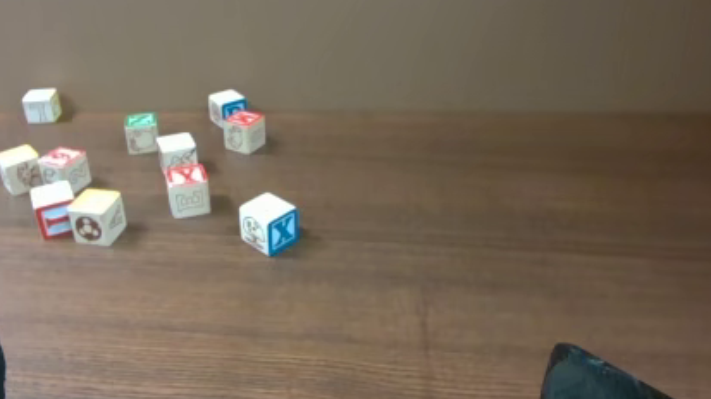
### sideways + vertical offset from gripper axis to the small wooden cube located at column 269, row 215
0.005 m to the left, 0.125 m down

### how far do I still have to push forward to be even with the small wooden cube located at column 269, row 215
0.273 m

